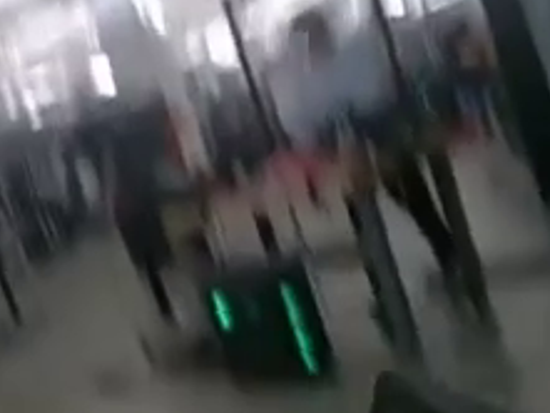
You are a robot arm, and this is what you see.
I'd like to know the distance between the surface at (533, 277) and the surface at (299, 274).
1.21 m
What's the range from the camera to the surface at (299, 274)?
3.78 m
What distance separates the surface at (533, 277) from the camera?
4.29 m
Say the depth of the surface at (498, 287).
4.32 m
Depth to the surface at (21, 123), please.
4.71 m
